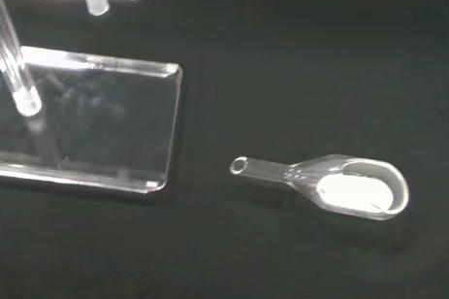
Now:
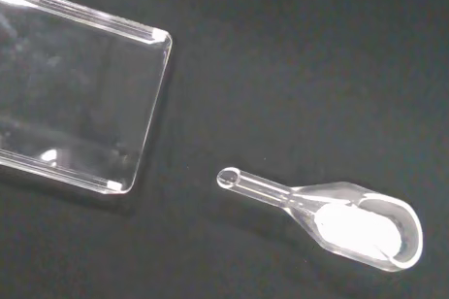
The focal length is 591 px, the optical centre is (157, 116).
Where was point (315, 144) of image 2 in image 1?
[309, 130]
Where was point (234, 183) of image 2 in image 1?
[242, 169]
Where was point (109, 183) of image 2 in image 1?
[147, 184]
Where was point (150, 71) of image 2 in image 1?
[169, 96]
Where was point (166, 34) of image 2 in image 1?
[177, 66]
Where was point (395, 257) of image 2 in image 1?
[388, 209]
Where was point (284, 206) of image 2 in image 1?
[287, 181]
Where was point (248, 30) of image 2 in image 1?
[243, 51]
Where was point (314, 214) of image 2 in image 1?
[314, 183]
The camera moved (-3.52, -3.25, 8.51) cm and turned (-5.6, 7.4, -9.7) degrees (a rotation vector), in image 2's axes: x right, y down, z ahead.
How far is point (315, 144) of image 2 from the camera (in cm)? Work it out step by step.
Match in image 1: (309, 130)
Lens distortion: small
Without the rotation = (309, 130) rotated by (5.6, -7.4, 9.7) degrees = (231, 91)
Parallax in x = 231 - 315 = -84 px
Pixels from centre = 231 - 157 = 74 px
Depth = (focal length × move right - pixels from centre × move ahead) / parallax = (591 × (-3.52) - 74 × 8.51) / (-84) = (-2080.32 - 629.74) / (-84) = -2710.06 / (-84) = 32.3 cm
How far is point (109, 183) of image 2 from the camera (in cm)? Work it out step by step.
Match in image 1: (147, 184)
Lens distortion: small
Without the rotation = (147, 184) rotated by (5.6, -7.4, 9.7) degrees = (64, 117)
Parallax in y = 117 - 183 = -66 px
Pixels from centre = 117 - 116 = 1 px
Depth = (focal length × move down - pixels from centre × move ahead) / parallax = (591 × (-3.25) - 1 × 8.51) / (-66) = (-1920.75 - 8.51) / (-66) = -1929.26 / (-66) = 29.2 cm
